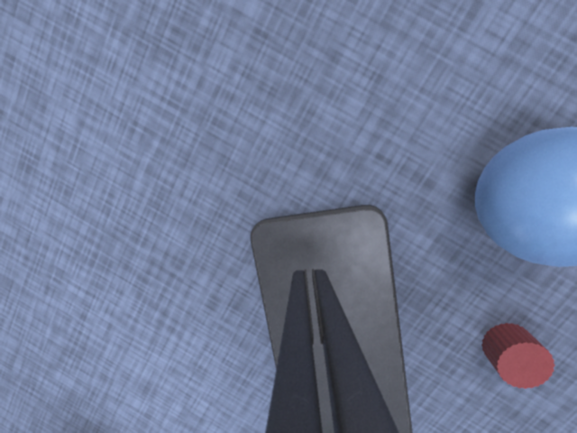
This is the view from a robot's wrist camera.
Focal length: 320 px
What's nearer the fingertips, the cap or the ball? The ball.
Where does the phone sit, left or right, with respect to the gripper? Right.
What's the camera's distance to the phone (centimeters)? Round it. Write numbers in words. Eighteen centimetres.
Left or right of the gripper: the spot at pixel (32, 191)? Left.
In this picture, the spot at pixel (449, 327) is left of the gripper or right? Right.
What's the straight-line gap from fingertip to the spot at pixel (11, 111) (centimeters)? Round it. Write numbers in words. Twenty-one centimetres.
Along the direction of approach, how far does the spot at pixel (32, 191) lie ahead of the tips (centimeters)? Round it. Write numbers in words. Eight centimetres.
